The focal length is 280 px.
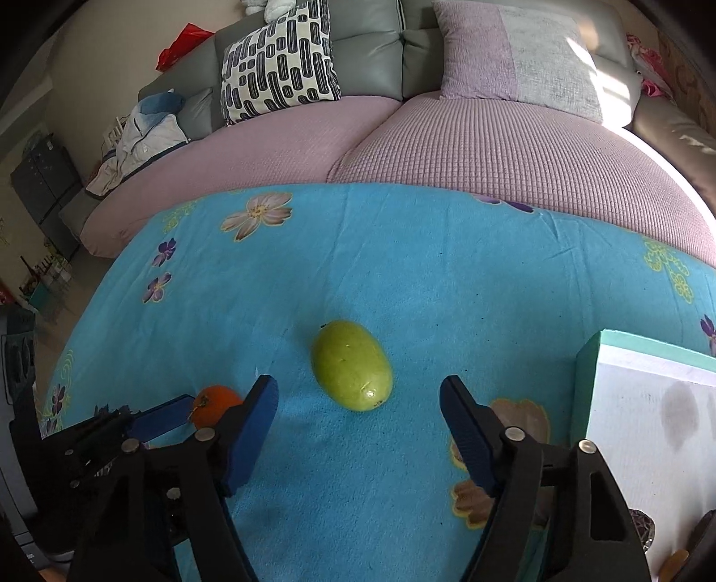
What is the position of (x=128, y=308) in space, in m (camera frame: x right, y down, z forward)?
(-0.268, 0.000, 0.240)

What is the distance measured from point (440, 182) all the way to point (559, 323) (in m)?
0.20

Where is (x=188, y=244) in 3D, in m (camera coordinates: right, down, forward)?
(-0.201, -0.076, 0.277)

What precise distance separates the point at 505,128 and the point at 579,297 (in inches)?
12.10

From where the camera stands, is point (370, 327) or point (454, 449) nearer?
point (454, 449)

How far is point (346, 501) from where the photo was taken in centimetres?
11.5

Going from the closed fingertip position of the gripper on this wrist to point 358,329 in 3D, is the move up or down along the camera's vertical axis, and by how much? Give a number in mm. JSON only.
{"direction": "up", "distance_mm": 26}

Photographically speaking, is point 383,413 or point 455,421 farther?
point 383,413

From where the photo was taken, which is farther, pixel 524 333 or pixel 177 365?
pixel 177 365

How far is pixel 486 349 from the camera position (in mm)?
146

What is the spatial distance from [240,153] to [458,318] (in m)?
0.51

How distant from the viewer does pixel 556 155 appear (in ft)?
0.79

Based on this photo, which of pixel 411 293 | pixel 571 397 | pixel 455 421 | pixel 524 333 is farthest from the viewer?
pixel 411 293

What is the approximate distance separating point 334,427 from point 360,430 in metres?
0.01

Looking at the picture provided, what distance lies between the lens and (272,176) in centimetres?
37.5

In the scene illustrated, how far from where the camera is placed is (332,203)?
25.2 centimetres

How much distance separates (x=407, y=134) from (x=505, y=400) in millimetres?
372

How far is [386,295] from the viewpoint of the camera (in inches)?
7.13

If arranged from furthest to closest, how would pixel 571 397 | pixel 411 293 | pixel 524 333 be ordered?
pixel 411 293
pixel 524 333
pixel 571 397

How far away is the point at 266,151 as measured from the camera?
0.41 meters

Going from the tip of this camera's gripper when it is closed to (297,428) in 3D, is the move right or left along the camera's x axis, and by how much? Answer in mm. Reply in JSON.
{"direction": "left", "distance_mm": 35}

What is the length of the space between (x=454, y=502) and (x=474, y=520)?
0.02 metres

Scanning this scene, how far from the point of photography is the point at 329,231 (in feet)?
0.75

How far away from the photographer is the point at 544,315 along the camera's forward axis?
0.15m

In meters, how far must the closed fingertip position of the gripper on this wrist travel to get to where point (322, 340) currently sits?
0.03

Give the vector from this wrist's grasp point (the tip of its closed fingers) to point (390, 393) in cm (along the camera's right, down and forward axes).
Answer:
(1.8, 1.1, 1.6)

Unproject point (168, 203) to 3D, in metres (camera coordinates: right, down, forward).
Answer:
(-0.408, -0.227, 0.461)
